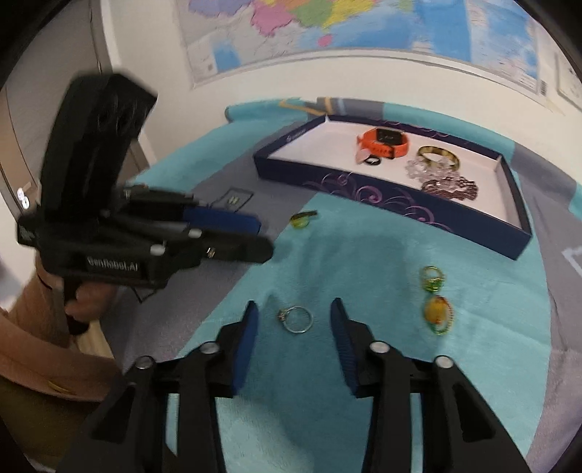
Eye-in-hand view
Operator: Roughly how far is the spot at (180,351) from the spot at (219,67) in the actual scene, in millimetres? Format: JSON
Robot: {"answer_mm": 695}
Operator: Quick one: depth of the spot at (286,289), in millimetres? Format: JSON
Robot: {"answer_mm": 151}
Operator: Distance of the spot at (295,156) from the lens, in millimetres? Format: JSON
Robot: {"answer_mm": 282}
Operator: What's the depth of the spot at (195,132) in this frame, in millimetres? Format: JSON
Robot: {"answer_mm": 730}
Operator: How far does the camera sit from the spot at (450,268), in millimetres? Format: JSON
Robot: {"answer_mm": 136}
